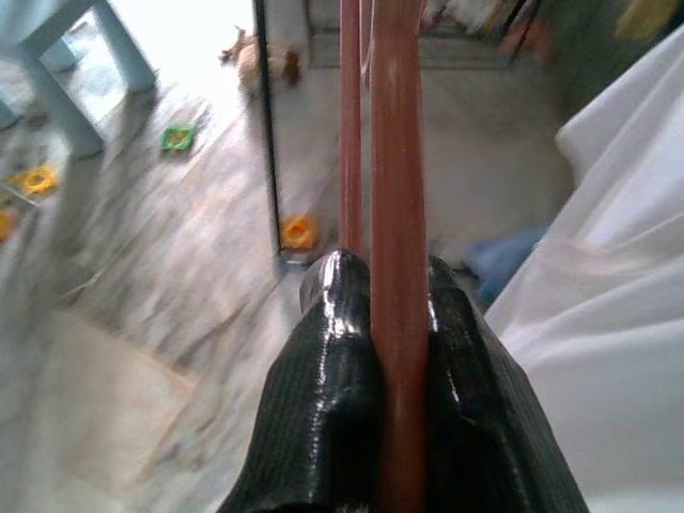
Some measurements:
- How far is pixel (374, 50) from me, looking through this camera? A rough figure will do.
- approx. 7 centimetres
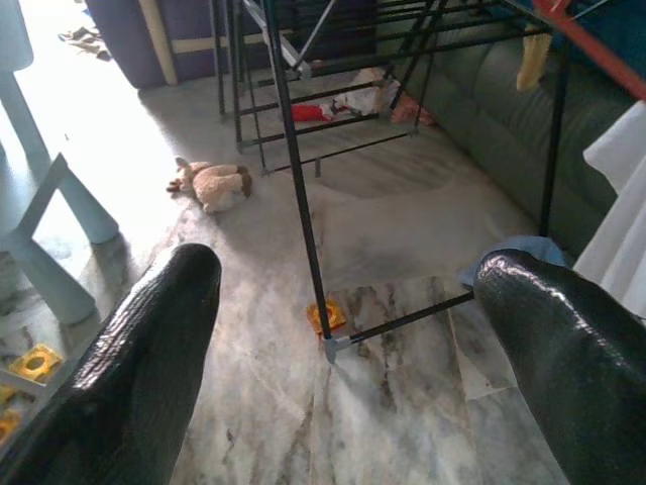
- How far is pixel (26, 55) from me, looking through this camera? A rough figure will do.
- approx. 76 centimetres
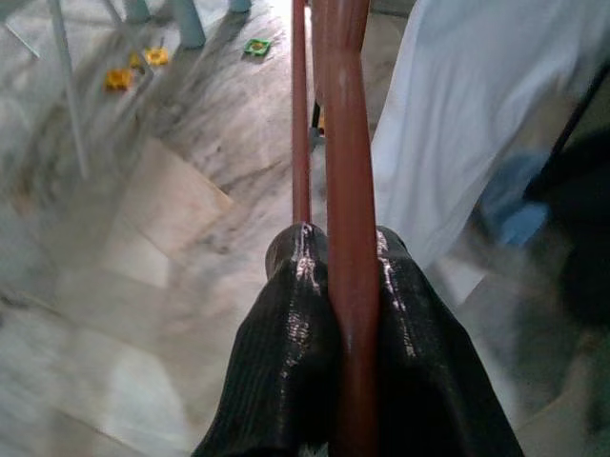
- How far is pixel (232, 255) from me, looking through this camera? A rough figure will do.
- approx. 87 centimetres
